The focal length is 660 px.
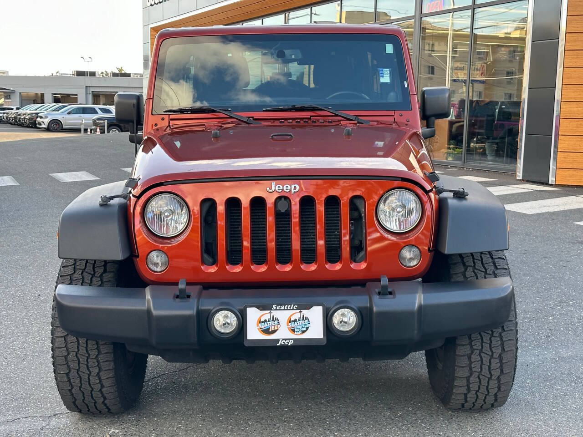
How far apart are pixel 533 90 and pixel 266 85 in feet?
30.5

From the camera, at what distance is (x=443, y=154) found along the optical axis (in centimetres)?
1500

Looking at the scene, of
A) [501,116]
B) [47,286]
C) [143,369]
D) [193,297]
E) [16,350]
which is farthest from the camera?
[501,116]

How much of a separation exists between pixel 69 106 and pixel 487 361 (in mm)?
33962

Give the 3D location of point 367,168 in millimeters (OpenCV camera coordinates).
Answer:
(323, -213, 2814)

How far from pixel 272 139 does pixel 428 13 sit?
503 inches

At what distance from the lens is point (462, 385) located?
3025mm

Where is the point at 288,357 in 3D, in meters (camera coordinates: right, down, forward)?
(-0.01, 0.60, 2.85)

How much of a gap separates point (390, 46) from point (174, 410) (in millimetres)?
2511

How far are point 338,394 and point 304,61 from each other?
6.44 ft

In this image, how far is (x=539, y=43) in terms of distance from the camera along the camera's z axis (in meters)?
11.7

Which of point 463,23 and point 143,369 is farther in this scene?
point 463,23

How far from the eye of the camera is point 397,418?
10.4 ft

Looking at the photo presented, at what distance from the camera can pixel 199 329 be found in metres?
2.65

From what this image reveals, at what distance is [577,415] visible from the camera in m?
3.21

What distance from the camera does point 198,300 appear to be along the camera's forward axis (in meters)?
2.66

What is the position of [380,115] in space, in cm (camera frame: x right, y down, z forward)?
(53, -61, 388)

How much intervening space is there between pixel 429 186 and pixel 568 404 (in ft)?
4.61

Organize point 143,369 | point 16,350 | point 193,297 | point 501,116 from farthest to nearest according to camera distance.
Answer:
point 501,116 → point 16,350 → point 143,369 → point 193,297

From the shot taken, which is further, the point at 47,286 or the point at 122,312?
the point at 47,286

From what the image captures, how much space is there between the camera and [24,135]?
87.8 ft

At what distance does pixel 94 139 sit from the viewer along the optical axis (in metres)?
22.6

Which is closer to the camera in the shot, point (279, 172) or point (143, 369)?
point (279, 172)
